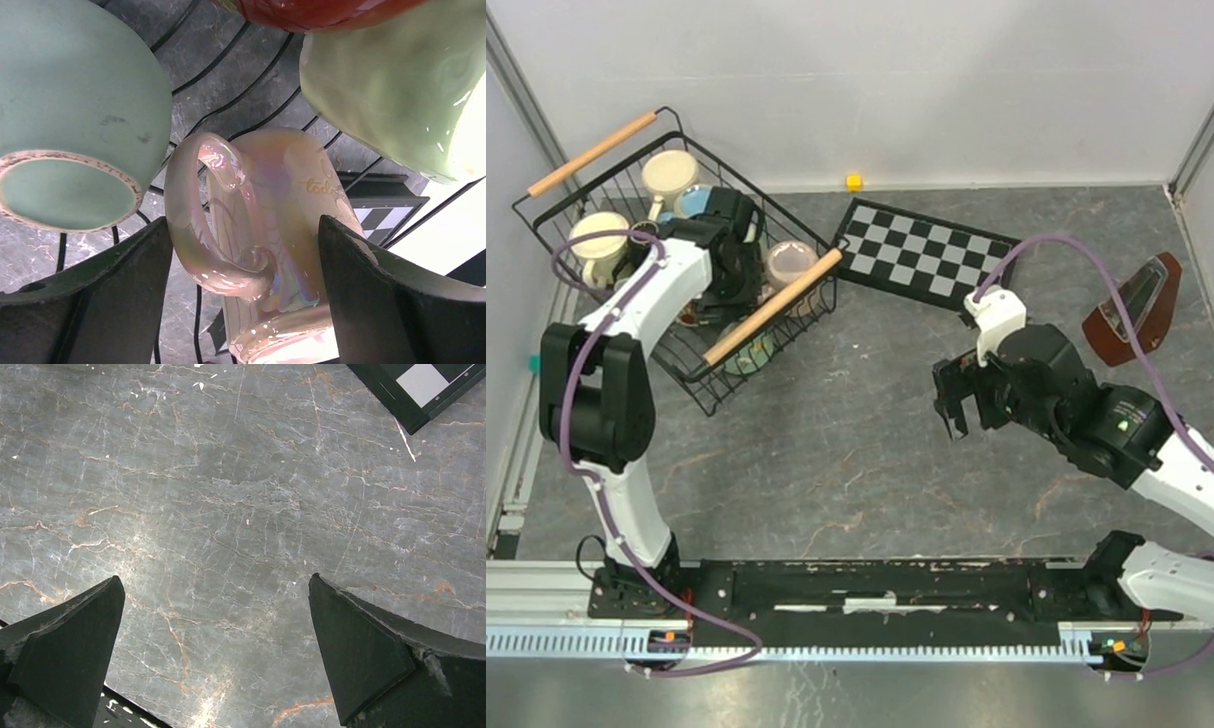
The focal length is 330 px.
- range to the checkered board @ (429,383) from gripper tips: 31.1 cm
